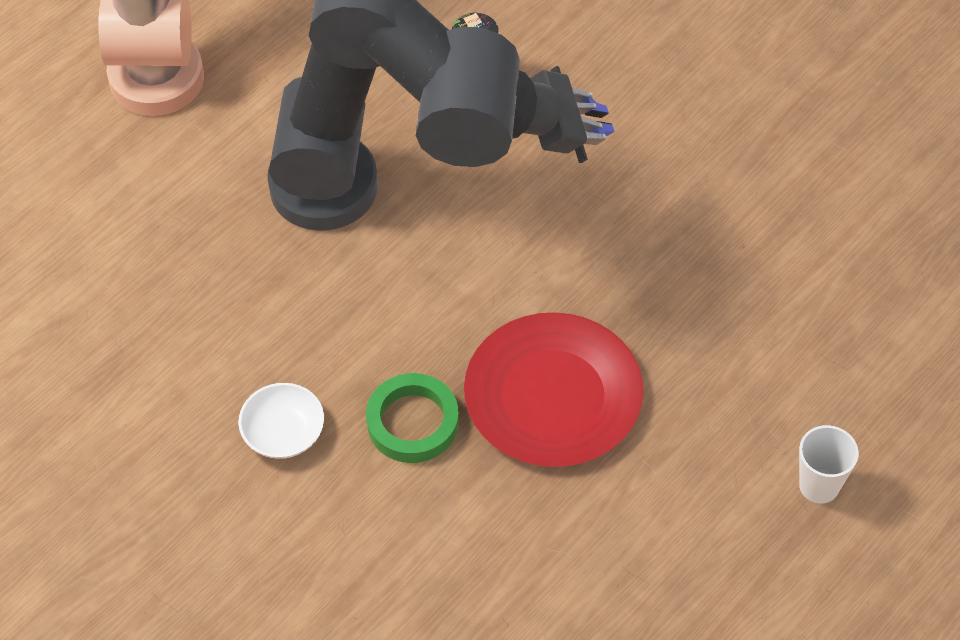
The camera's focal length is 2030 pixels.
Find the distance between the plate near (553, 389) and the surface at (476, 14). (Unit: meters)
0.52
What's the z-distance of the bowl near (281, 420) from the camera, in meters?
2.42
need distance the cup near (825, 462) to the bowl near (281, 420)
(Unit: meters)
0.64
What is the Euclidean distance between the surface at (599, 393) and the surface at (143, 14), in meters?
0.75
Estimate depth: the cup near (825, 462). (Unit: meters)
2.37
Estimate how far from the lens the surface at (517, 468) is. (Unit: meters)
2.39
